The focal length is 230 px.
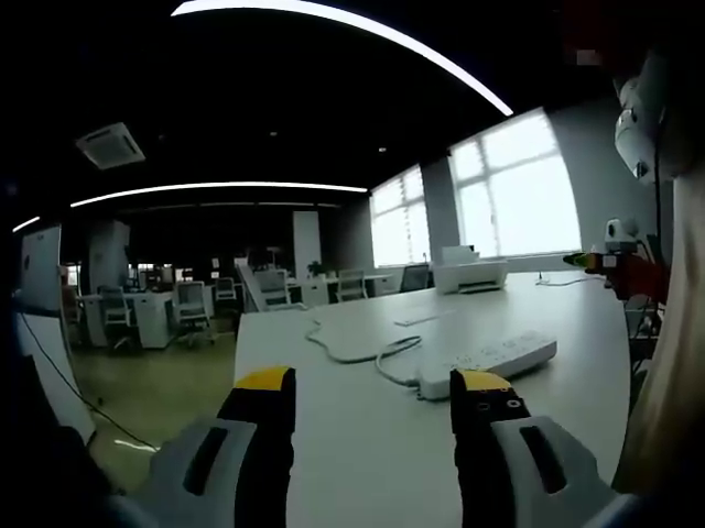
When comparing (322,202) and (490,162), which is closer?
(490,162)

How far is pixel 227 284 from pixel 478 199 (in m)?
5.131

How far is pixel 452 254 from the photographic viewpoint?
1.468m

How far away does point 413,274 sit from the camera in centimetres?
307.8

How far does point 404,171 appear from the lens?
397.2 centimetres

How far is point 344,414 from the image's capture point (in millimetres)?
232

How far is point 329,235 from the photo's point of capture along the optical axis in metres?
6.036

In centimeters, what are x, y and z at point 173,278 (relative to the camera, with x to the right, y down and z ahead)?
(-381.8, 28.8, 332.1)

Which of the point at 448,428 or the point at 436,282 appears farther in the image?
the point at 436,282

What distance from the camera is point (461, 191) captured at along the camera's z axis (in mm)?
3093

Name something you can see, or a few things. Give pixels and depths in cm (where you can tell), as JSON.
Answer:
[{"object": "windows", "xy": [518, 187]}, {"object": "power strip", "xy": [491, 360], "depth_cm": 26.1}, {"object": "white printer", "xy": [468, 270], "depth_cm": 120.0}, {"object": "white bench", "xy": [365, 441], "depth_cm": 17.9}]

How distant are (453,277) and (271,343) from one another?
3.298 feet

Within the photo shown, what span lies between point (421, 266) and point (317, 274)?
5.862 ft

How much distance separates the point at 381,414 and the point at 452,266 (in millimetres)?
1095

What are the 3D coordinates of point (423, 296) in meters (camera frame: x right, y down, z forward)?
(0.295, 0.174, 1.216)

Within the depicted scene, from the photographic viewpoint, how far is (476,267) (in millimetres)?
1193

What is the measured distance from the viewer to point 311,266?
12.725 ft

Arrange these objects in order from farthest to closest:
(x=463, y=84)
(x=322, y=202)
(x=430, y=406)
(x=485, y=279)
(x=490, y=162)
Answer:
(x=322, y=202), (x=490, y=162), (x=463, y=84), (x=485, y=279), (x=430, y=406)
